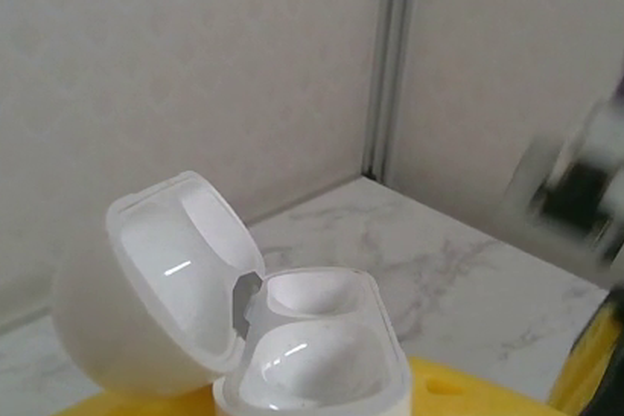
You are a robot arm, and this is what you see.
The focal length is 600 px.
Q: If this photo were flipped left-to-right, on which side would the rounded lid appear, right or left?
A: right
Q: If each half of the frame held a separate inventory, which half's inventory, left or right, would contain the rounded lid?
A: left
